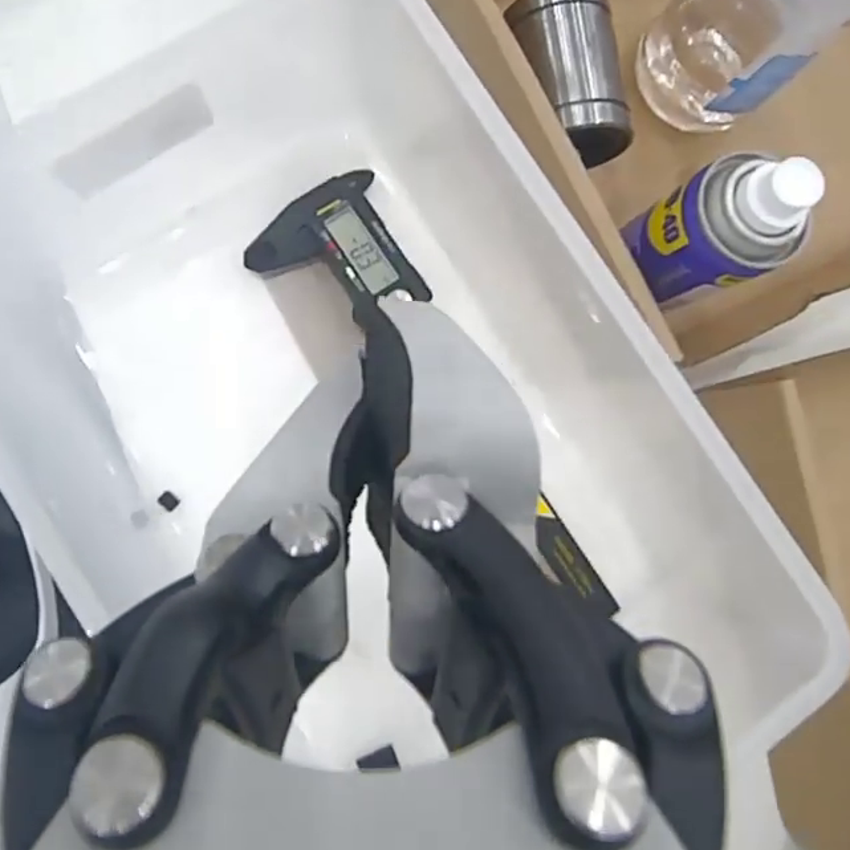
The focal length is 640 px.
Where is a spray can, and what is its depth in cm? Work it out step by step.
Position in the image: (736, 223)
Endpoints: (703, 168), (759, 275)
Size in the image = √((759 - 703)² + (275 - 168)²) = 121 px
Real size ≈ 4.2 cm
Distance from the camera = focal length · real size / size in the image = 640 · 4.2 / 121 = 22.2 cm
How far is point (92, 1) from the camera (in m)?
0.305
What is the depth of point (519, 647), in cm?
7.1
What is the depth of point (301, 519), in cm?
8.7
